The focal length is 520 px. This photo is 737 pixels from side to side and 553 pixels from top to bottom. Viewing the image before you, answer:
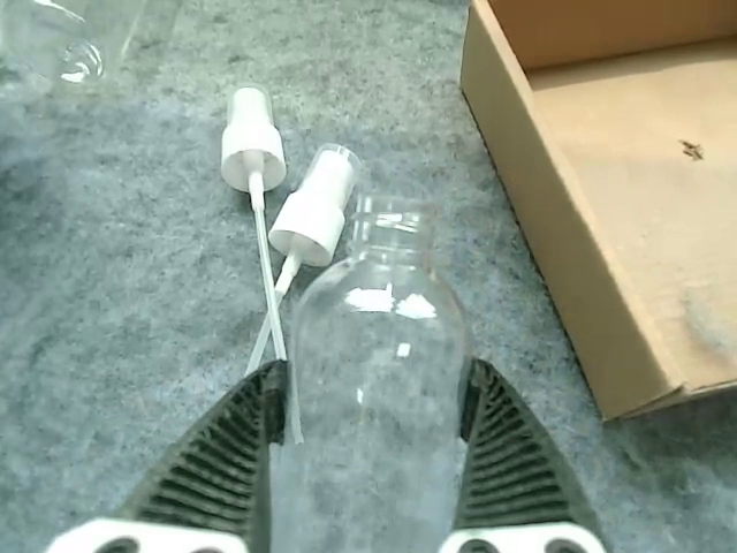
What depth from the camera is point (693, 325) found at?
18.0 centimetres

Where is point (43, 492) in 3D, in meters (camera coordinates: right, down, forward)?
(-0.101, 0.064, 0.154)

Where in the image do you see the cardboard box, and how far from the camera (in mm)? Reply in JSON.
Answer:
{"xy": [507, 174], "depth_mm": 193}

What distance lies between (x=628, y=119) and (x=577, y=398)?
119 millimetres

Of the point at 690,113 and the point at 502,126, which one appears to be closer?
the point at 502,126

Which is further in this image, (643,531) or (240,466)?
(643,531)

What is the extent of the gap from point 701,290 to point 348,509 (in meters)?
0.147

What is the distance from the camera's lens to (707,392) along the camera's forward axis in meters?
0.136

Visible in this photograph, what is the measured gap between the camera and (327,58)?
0.224 meters

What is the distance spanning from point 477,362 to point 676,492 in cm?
8.7

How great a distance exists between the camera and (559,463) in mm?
91

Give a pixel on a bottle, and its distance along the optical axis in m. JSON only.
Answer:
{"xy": [373, 404], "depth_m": 0.113}

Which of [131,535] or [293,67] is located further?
[293,67]

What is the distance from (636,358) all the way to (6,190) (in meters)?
0.223

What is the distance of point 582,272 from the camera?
0.158 m

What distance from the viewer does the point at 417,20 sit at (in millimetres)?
235

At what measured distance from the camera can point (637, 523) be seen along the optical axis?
0.155m

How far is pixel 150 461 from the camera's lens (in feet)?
0.522

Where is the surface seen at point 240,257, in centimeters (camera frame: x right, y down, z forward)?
(-5.1, -0.7, 18.6)
